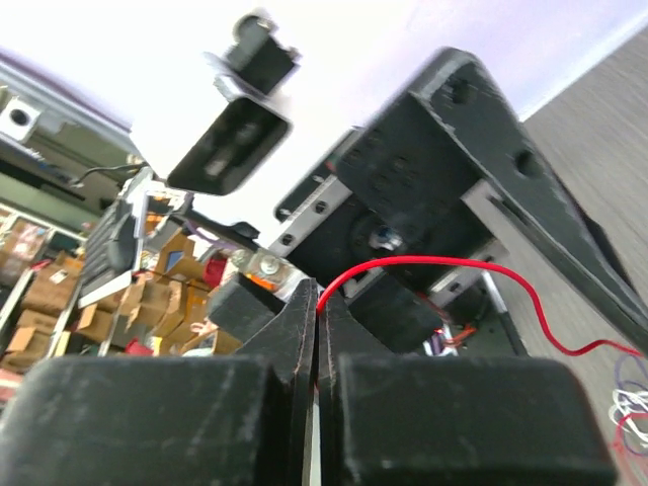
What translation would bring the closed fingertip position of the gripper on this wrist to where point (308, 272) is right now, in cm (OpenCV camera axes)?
(-0.5, -0.4, 3.9)

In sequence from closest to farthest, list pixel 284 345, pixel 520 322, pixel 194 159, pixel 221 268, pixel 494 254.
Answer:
pixel 284 345 < pixel 194 159 < pixel 494 254 < pixel 520 322 < pixel 221 268

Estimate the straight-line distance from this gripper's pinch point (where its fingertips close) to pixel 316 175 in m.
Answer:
0.048

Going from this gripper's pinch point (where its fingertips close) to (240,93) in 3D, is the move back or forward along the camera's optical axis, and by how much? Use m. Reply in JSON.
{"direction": "back", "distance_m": 0.023}

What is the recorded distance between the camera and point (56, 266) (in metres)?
3.410

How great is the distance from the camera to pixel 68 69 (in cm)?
56.8

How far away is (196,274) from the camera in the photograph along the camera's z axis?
2.845 metres

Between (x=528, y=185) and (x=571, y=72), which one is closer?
(x=528, y=185)

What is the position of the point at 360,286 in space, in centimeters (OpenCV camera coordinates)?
(1.6, 2.0, 17.9)

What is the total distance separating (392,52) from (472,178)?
0.507 m

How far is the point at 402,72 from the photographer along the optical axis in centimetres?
61.5

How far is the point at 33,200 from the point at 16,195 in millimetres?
174

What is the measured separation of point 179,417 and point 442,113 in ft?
0.404

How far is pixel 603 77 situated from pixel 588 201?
193mm

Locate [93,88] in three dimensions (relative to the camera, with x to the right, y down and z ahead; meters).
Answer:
(-0.349, -0.232, 0.591)

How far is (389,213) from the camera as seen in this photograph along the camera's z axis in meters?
0.159

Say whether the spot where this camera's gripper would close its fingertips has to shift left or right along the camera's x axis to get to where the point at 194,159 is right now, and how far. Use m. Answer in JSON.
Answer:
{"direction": "left", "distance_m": 0.045}

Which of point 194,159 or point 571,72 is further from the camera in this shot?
point 571,72

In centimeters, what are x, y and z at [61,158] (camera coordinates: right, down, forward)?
(-318.3, -101.3, 472.4)

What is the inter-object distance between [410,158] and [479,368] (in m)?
0.125

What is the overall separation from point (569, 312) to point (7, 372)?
3.679 metres

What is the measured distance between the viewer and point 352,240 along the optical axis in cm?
18.2

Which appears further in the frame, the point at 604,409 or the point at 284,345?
the point at 604,409

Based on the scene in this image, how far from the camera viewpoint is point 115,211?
0.697 meters

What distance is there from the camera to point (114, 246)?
616mm

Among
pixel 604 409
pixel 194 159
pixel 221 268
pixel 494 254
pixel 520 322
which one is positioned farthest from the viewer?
pixel 221 268

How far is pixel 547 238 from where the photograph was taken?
12.3 cm
